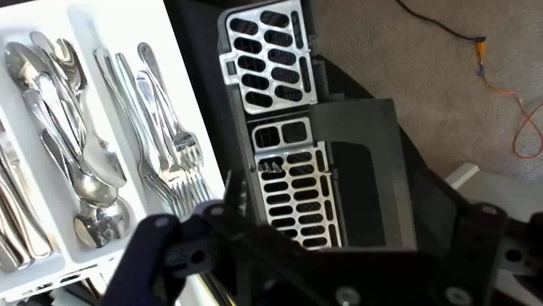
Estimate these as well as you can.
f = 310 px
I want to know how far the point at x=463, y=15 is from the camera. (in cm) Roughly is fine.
131cm.
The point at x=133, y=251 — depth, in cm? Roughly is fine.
9cm.
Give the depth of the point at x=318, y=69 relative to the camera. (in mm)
272mm.
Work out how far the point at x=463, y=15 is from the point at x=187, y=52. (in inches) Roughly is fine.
54in.
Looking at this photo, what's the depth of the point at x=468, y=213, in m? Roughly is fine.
0.12m.
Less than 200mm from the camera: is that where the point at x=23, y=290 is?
No.
